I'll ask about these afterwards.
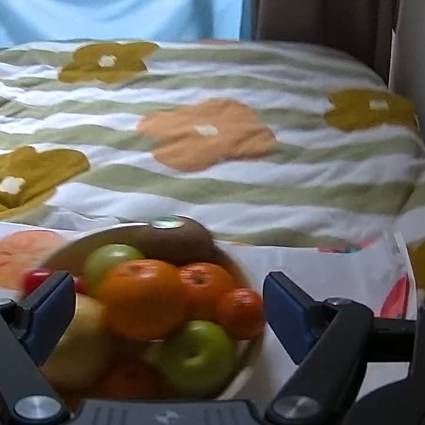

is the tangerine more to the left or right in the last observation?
left

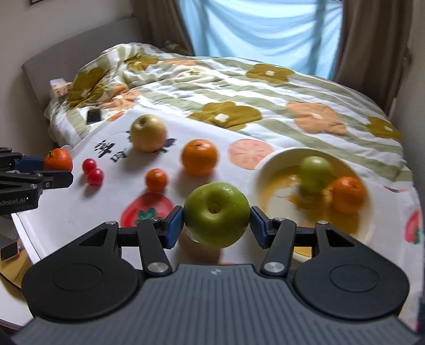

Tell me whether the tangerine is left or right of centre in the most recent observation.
right

